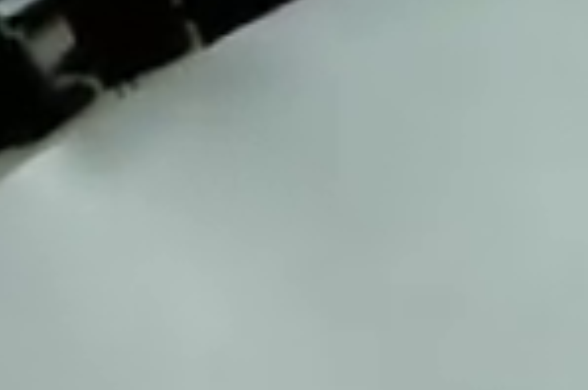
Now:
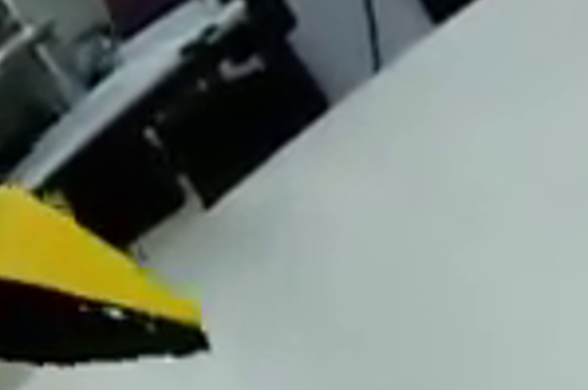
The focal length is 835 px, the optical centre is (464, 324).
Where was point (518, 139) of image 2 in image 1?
[536, 33]
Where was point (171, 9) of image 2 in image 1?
out of view
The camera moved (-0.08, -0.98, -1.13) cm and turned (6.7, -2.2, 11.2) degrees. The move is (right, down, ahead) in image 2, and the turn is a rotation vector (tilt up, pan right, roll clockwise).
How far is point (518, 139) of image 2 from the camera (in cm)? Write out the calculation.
Match in image 1: (536, 33)
Lens distortion: too large to triangulate
Depth ≈ 44.0 cm
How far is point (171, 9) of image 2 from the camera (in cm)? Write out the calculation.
Match in image 1: out of view, so can't triangulate
Depth ≈ 69.5 cm
